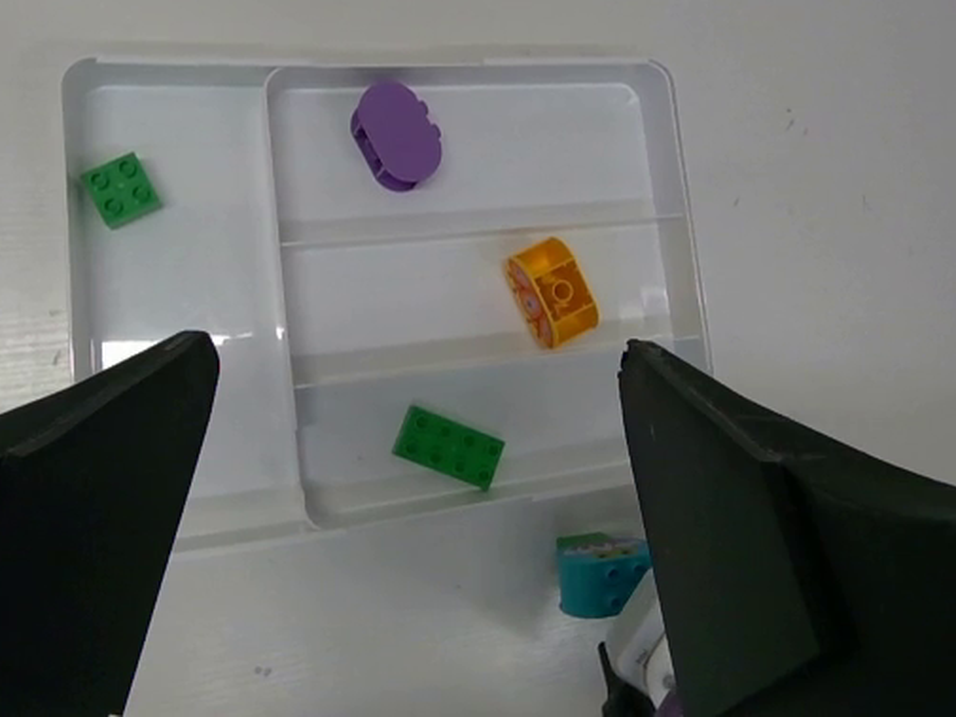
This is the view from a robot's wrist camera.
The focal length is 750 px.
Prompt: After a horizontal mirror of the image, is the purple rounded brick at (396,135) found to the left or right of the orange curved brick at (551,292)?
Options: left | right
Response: right

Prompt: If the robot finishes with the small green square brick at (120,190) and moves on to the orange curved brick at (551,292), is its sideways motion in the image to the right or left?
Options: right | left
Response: right

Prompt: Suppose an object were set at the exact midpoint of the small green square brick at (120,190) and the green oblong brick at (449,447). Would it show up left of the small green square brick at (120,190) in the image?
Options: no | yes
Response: no

